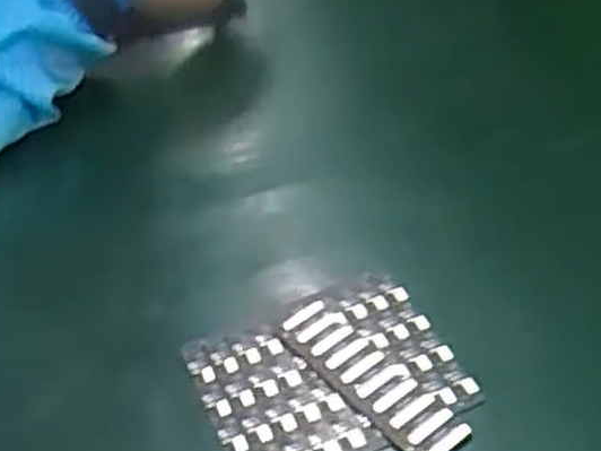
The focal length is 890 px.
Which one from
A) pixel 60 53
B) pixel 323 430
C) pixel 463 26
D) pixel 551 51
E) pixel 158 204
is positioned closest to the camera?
pixel 323 430

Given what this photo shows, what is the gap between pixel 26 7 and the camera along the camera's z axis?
0.512m

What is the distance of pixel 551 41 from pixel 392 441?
46.2 cm

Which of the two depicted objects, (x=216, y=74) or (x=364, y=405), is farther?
(x=216, y=74)

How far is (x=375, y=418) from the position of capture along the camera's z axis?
34.4 centimetres

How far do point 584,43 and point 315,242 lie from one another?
369 mm

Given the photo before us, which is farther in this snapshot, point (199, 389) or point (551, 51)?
point (551, 51)

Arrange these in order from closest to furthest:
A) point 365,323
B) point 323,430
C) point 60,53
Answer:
point 323,430, point 365,323, point 60,53

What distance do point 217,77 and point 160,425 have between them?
11.91 inches

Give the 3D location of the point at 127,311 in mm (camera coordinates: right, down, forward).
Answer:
(-78, 39, 405)

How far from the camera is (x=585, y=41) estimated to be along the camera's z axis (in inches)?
28.12

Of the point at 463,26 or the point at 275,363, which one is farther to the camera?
the point at 463,26

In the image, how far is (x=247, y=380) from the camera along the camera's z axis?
0.371 meters

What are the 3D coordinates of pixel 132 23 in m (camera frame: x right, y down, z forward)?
(-0.109, -0.131, 0.585)

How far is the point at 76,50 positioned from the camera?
538 mm

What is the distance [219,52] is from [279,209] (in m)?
0.169

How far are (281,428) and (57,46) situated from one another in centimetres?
29.2

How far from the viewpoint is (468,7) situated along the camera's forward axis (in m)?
0.605

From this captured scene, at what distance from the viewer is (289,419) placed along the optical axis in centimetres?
35.2

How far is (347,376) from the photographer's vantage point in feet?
1.190

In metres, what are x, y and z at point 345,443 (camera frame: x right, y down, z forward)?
(0.017, 0.083, 0.339)

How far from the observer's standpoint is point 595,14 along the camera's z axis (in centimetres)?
69.9

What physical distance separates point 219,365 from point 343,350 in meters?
0.053
